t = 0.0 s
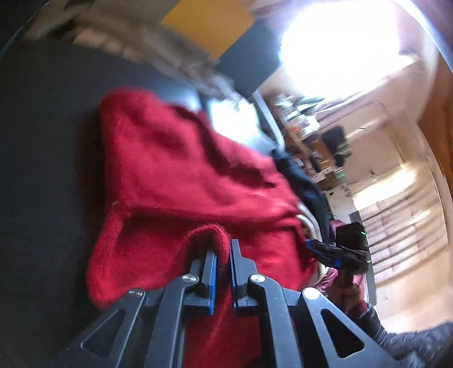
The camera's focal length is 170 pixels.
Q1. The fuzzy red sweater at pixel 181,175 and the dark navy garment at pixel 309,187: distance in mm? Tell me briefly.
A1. Somewhere around 503 millimetres.

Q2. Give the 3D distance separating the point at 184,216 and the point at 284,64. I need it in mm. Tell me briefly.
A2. It comes to 1497 millimetres.

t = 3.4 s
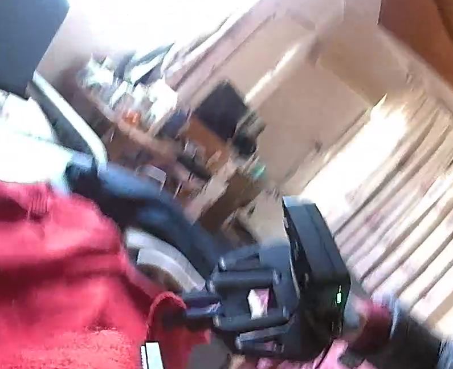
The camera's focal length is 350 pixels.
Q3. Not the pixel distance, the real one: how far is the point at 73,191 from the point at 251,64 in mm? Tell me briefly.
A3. Around 2547 millimetres.

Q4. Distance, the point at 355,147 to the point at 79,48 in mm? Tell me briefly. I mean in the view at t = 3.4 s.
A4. Close to 2692 millimetres.

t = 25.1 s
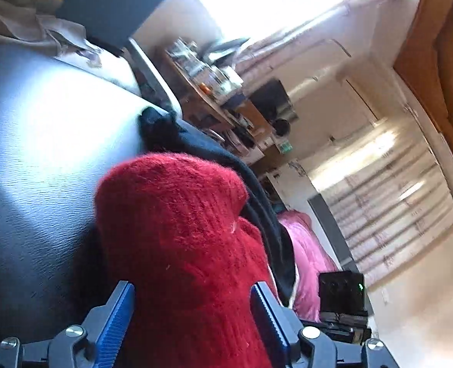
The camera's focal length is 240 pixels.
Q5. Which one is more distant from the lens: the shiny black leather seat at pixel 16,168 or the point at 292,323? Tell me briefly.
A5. The shiny black leather seat at pixel 16,168 is the more distant one.

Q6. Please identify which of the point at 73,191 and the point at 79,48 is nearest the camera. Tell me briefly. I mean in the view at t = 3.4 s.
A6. Looks like the point at 73,191.

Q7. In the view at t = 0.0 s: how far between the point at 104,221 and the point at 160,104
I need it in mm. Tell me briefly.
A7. Just about 164 millimetres.

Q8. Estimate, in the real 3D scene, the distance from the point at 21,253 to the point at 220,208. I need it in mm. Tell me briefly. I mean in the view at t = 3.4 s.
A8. I get 2967 millimetres.

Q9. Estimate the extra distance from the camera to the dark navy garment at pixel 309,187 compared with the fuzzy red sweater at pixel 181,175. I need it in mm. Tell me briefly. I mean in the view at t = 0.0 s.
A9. by 368 millimetres

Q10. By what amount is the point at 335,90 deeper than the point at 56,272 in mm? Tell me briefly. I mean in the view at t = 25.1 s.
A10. The point at 335,90 is 2791 millimetres farther back.

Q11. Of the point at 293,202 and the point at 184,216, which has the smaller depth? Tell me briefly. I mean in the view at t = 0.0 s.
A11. I'd say the point at 184,216.

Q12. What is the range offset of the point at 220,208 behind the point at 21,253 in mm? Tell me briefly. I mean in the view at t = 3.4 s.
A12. The point at 220,208 is farther by 2960 millimetres.

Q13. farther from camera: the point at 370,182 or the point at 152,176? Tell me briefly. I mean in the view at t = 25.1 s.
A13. Farther: the point at 370,182

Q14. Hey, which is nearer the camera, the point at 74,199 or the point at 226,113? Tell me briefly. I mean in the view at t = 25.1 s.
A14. Should be the point at 74,199.

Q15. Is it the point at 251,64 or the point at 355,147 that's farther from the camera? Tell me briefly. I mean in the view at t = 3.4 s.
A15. The point at 355,147 lies farther out.

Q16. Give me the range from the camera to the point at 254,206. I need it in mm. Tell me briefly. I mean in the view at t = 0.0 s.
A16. 260 millimetres from the camera.

